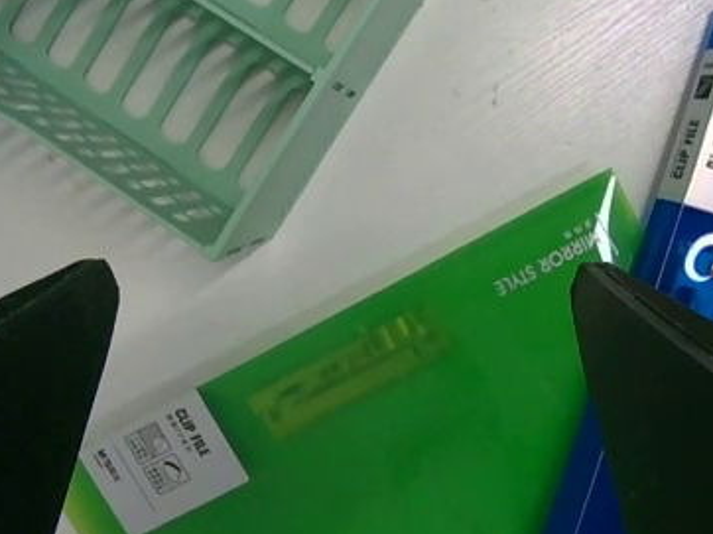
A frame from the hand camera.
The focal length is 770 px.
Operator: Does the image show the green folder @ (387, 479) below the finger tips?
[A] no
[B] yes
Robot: [B]
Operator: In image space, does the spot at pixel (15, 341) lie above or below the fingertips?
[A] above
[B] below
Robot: [B]
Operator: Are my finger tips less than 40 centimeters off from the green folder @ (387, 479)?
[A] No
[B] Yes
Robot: [B]
